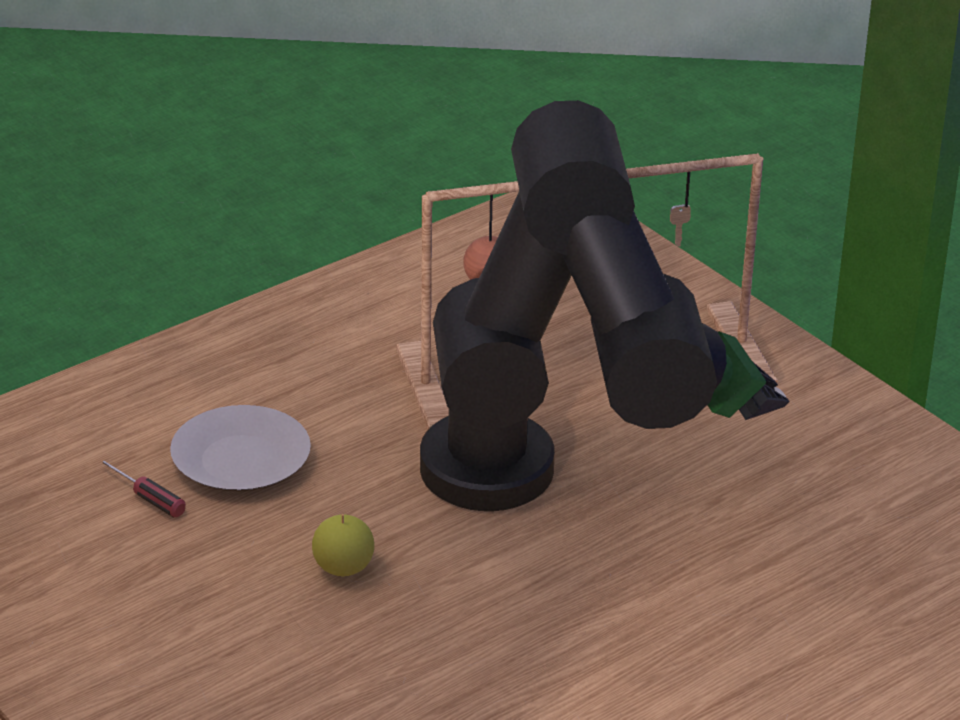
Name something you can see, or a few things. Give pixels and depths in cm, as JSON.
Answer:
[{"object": "key", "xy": [679, 219], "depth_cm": 289.3}]

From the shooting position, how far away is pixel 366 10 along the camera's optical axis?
5369 millimetres

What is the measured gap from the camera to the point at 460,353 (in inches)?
104.70

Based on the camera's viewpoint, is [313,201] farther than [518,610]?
Yes

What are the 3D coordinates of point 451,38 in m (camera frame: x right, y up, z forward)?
(-0.058, 0.654, 5.394)

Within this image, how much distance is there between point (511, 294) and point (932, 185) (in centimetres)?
140.6

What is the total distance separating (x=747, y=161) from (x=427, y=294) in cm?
37.5

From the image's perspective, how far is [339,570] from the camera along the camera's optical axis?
2.651 m

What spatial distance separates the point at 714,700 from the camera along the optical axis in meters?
2.537

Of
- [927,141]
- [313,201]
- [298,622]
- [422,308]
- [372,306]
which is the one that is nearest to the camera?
[298,622]

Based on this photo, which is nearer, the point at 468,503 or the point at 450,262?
the point at 468,503

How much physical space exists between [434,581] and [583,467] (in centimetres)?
24.8

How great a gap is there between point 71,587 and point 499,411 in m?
0.466

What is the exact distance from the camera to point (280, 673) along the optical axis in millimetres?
2556

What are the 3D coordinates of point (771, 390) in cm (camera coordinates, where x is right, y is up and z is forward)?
(30.3, -3.2, 275.3)

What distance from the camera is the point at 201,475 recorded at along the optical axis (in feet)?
9.148

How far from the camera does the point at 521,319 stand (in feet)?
8.733

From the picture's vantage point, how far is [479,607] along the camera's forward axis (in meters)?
2.642
